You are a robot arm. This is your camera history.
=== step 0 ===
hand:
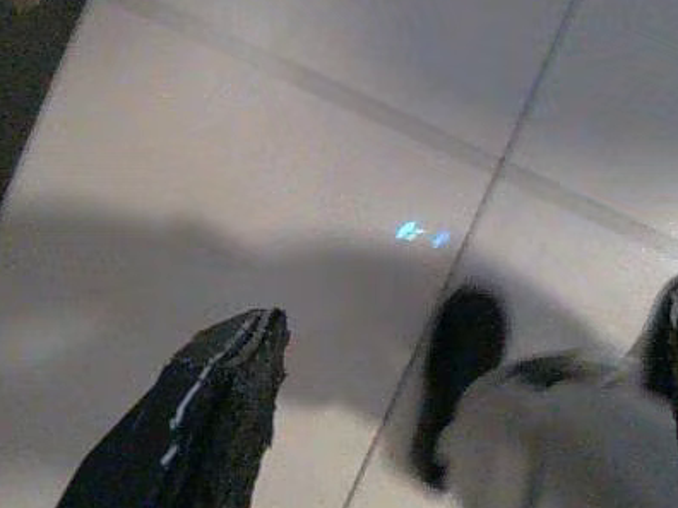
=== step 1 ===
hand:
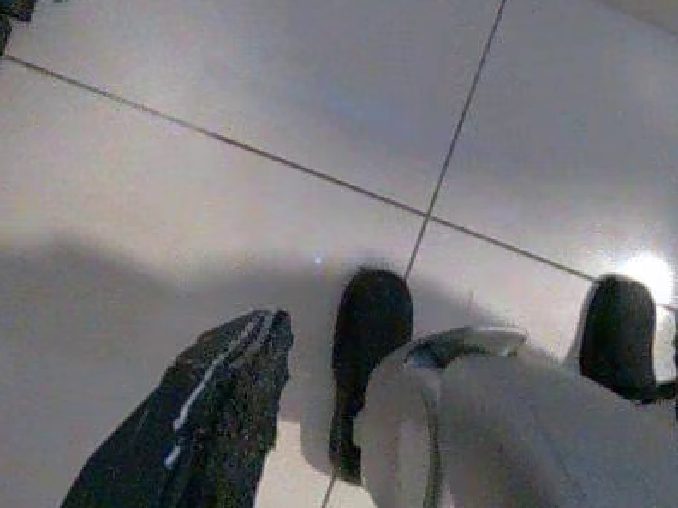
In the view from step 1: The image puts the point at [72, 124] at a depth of 60cm.
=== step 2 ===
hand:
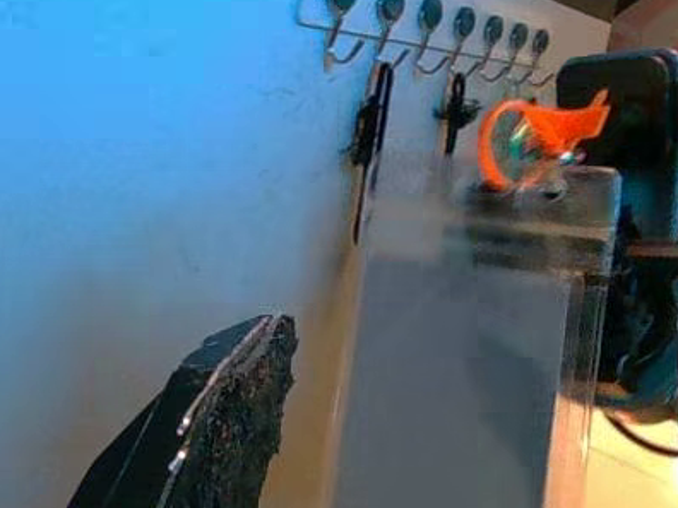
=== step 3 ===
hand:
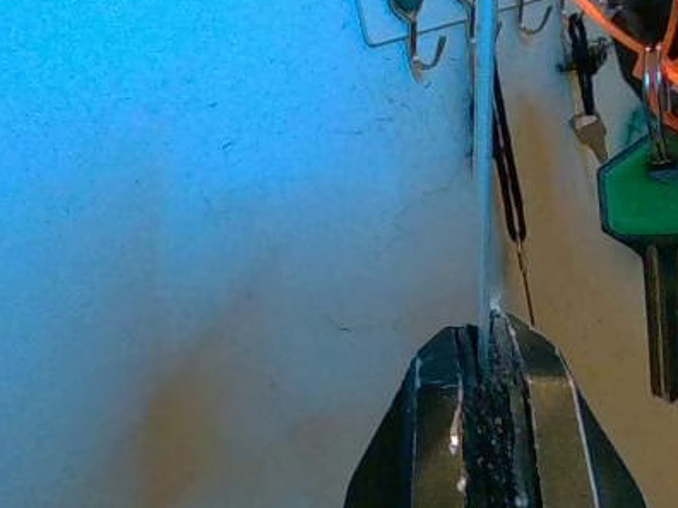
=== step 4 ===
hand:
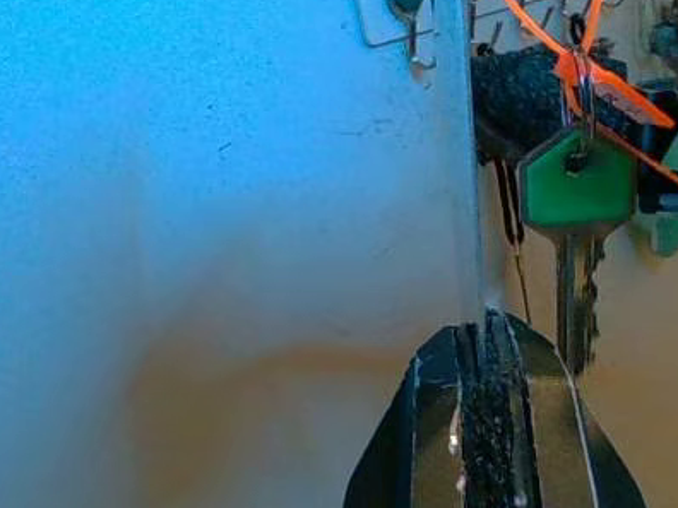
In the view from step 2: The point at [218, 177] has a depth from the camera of 34cm.
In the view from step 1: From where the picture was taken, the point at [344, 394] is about 61cm away.
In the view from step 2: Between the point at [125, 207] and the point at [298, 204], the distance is 12cm.
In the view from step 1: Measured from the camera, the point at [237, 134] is 61cm away.
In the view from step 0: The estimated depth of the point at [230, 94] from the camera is 62cm.
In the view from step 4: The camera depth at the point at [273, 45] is 27cm.
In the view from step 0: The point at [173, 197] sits 63cm from the camera.
